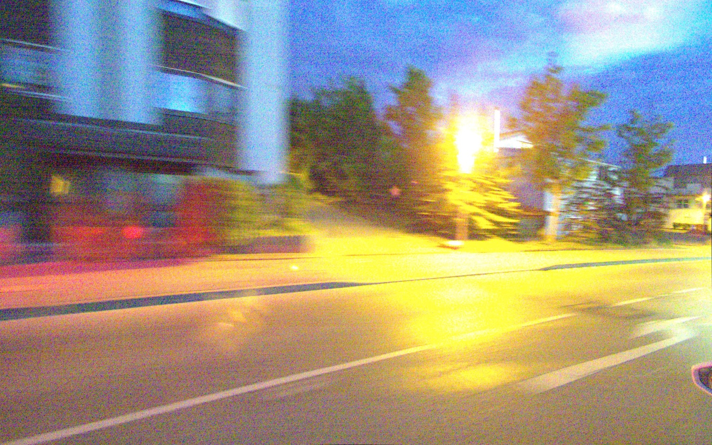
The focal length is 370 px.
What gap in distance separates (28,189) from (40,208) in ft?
1.74

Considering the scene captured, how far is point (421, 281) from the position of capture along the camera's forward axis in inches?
350

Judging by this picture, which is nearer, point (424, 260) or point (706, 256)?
point (424, 260)

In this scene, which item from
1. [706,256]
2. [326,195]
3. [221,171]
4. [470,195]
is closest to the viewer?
[221,171]

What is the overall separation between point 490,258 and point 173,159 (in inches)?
410

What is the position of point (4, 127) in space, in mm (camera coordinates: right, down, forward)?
(-6549, -1735, 6743)

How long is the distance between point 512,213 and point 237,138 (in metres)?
12.9

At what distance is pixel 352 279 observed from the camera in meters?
8.27

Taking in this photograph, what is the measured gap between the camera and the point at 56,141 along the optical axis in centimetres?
853

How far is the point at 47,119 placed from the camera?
9013 mm

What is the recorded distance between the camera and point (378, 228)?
16913 mm

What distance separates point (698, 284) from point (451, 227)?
7.65 metres

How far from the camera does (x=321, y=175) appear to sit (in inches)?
1007

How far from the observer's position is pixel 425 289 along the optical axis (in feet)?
26.0

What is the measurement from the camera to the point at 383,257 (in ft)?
37.1

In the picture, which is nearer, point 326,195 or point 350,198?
point 350,198

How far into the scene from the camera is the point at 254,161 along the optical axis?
1207 cm

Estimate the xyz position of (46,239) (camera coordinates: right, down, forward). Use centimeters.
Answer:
(-830, 37, 972)

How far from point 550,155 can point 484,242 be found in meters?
5.98

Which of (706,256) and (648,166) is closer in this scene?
(706,256)

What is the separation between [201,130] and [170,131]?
832 millimetres

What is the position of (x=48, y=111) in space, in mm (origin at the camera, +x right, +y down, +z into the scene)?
(-7670, -2691, 9015)

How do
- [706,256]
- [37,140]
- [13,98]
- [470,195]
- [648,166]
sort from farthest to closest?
[648,166] > [706,256] > [470,195] > [37,140] > [13,98]
